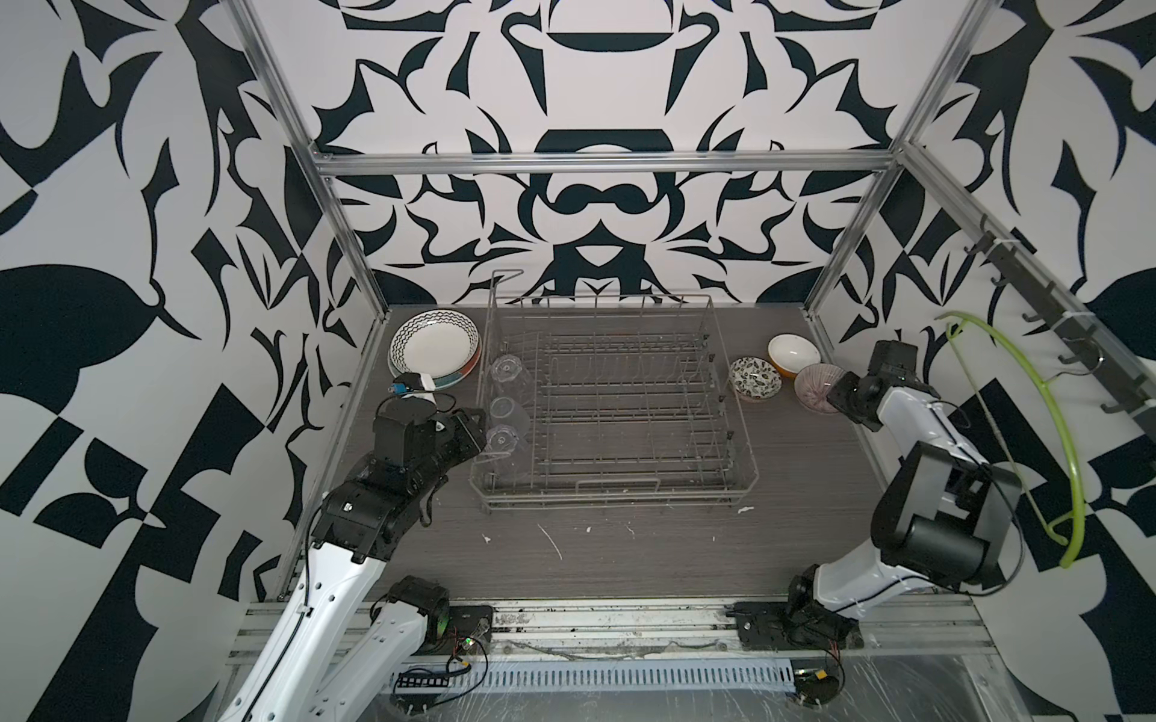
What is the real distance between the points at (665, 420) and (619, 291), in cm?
40.8
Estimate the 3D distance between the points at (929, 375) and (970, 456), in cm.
47.3
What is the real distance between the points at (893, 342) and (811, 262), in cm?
49.7
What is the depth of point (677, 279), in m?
1.22
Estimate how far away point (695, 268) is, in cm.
119.2
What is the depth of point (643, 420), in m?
0.97
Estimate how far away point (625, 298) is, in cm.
126.1
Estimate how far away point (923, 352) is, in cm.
88.3
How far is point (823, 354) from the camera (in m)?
1.17
